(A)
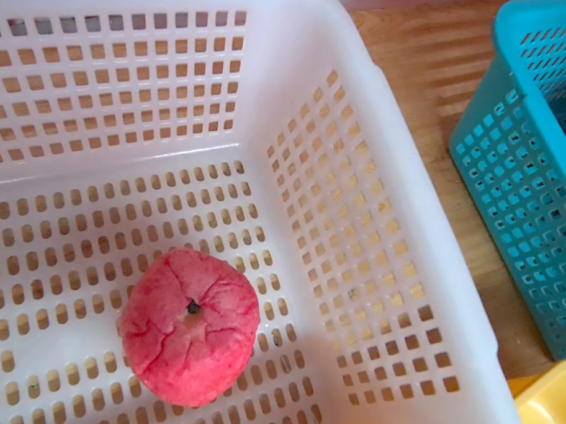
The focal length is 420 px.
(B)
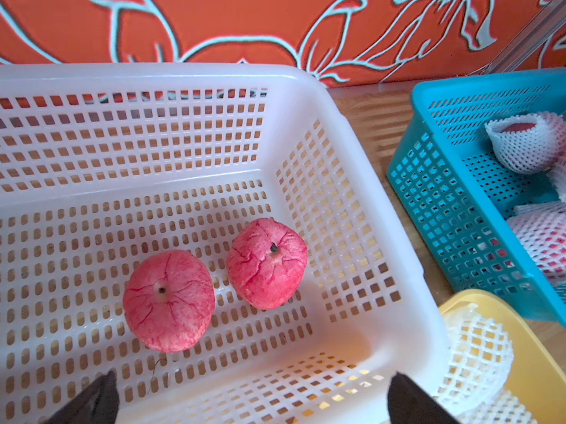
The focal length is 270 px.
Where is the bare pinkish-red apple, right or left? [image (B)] left
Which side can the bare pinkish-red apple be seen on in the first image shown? left
